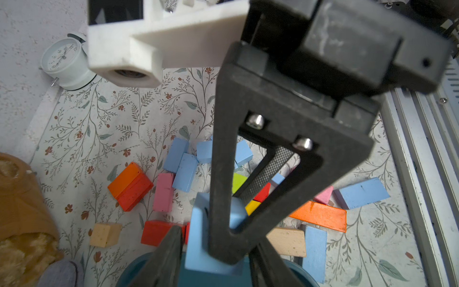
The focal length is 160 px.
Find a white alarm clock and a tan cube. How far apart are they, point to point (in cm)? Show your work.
White alarm clock: pixel (64, 61), depth: about 37.7 cm
Tan cube: pixel (106, 231), depth: about 24.4 cm
Gap in the image plane: about 36.1 cm
Depth gap = 37.7 - 24.4 = 13.3 cm
Total distance = sqrt(gap in the image plane^2 + depth gap^2) = sqrt(36.1^2 + 13.3^2) = 38.5 cm
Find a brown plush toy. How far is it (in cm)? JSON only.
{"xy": [29, 234], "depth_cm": 22.2}
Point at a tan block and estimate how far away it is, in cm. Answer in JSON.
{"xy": [287, 241], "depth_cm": 20.8}
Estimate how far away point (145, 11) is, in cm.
6.8
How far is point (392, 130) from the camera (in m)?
0.27
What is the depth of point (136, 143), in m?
0.32
